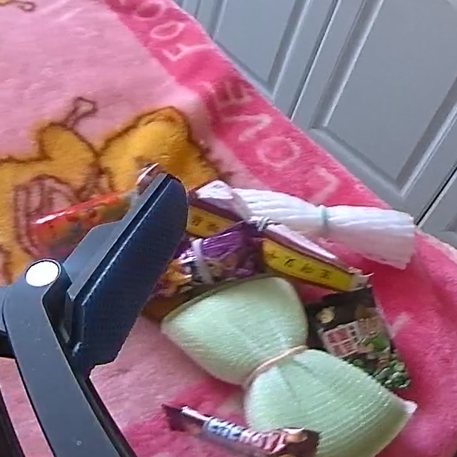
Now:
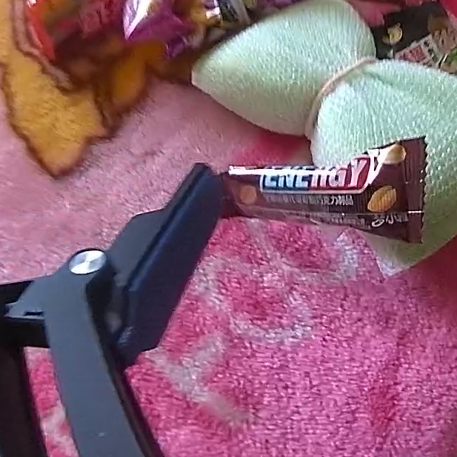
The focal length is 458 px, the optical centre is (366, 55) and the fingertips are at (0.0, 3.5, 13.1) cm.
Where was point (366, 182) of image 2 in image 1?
[275, 449]
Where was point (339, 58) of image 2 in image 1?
[275, 345]
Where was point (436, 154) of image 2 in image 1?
[332, 431]
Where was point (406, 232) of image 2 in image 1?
out of view
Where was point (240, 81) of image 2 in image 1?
[198, 346]
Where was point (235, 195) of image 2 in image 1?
[185, 424]
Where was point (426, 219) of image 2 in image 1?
out of view
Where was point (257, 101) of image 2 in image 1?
[209, 361]
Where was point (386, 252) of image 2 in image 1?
out of view
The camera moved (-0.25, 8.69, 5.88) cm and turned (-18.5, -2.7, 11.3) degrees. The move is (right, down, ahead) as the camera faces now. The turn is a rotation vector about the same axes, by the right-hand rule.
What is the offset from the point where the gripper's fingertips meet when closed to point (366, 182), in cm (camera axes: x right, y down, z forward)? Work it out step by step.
In image 1: (275, 449)
Lens distortion: too large to triangulate
Estimated depth ≈ 13.8 cm
Right of the camera = (x - centre x) * depth / focal length = (366 - 366) * 13.8 / 458 = 0.0 cm
Down from the camera = (y - centre y) * depth / focal length = (182 - 55) * 13.8 / 458 = 3.8 cm
Offset = (right, down, depth) - fingertips = (0.0, 3.8, 13.8) - (0.0, 3.5, 13.1) = (0.0, 0.3, 0.7) cm
Would closing now pinch that exact spot? maybe
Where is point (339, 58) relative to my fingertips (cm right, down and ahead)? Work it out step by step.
In image 1: (275, 345)
Lens distortion: too large to triangulate
Estimated depth ≈ 19.0 cm
Right of the camera = (x - centre x) * depth / focal length = (339 - 366) * 19.0 / 458 = -1.1 cm
Down from the camera = (y - centre y) * depth / focal length = (58 - 55) * 19.0 / 458 = 0.1 cm
Offset = (right, down, depth) - fingertips = (-1.1, 0.1, 19.0) - (0.0, 3.5, 13.1) = (-1.1, -3.4, 5.9) cm
Would closing now pinch that exact spot? no
